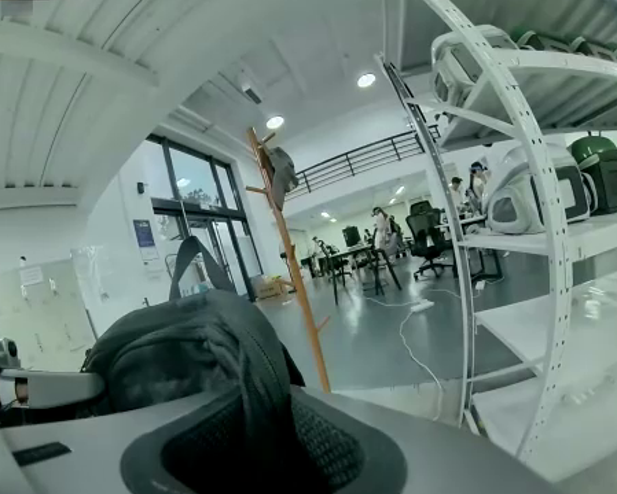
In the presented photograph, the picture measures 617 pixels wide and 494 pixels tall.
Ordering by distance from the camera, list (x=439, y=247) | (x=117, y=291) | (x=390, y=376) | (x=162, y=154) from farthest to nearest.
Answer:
(x=162, y=154), (x=439, y=247), (x=117, y=291), (x=390, y=376)

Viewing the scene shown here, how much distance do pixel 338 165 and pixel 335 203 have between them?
3.817 feet

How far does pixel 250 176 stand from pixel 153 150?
132.23 inches

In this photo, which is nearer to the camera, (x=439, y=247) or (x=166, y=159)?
(x=439, y=247)

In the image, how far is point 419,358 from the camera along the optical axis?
1.223m

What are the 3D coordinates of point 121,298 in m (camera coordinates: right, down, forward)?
(-2.247, 0.551, 1.841)

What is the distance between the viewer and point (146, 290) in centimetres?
234.6

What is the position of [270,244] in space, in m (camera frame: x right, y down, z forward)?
(-1.181, -0.079, 6.412)

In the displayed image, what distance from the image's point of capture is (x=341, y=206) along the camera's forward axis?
21.551 feet

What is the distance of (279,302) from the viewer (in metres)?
4.510

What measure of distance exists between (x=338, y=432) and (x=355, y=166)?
6.802 meters

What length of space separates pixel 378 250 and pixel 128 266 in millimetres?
3622

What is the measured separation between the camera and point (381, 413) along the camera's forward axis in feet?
0.230

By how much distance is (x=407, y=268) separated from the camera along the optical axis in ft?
13.672

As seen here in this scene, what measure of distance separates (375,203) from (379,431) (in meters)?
6.677

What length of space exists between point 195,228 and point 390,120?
6.086m

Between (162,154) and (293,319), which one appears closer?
(293,319)

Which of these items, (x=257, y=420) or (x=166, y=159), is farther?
(x=166, y=159)

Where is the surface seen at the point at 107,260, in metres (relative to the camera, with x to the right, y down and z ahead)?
(-2.427, 0.058, 1.839)

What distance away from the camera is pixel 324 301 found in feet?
11.525

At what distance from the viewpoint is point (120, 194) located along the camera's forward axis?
2361 mm

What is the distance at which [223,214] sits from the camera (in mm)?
5123

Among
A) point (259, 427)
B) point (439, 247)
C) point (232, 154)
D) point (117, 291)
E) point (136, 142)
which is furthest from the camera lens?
point (232, 154)
